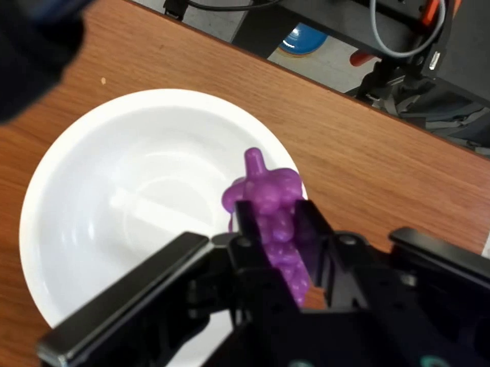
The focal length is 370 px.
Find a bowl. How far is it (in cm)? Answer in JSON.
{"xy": [91, 168], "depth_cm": 29.3}
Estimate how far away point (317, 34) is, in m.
1.121
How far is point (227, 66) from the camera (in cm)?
33.9
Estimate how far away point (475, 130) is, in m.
1.013
